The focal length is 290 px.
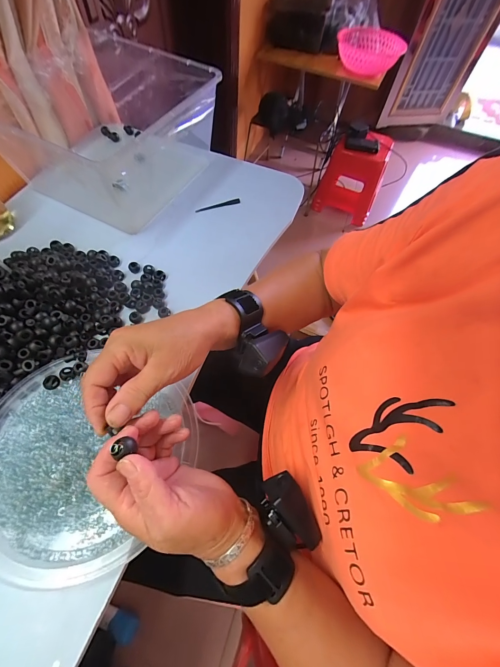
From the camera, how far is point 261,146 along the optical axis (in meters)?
1.66

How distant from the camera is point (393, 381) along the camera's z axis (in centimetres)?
21.9

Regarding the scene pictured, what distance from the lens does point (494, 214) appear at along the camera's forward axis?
188mm

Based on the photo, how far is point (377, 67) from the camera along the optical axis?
1184 millimetres

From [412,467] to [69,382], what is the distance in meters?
0.37

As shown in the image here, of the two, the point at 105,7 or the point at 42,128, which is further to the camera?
the point at 105,7

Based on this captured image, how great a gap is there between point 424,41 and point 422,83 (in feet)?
0.77

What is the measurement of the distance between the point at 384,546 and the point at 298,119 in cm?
161.2

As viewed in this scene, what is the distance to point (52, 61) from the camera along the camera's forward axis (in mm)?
533

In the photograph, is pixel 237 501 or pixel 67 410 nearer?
pixel 237 501

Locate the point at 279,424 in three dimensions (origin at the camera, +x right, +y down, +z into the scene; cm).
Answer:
(3.7, 11.5, 36.8)

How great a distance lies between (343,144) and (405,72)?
24.69 inches

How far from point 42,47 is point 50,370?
0.57 m

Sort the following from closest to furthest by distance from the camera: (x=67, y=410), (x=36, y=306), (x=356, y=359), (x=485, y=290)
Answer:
(x=485, y=290) → (x=356, y=359) → (x=67, y=410) → (x=36, y=306)

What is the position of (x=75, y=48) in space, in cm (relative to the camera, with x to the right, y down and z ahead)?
(-33.4, -54.4, 55.7)

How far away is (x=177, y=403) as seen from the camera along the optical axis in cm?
36.4

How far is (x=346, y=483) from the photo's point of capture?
0.729 ft

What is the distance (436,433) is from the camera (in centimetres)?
18.9

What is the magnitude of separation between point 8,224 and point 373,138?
143.4 cm

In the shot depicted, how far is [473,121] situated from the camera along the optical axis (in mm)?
2009

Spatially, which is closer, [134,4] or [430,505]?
[430,505]

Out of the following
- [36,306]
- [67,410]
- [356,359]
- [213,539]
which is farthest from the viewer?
[36,306]

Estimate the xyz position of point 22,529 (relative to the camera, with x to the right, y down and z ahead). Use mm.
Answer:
(-218, 188, 279)
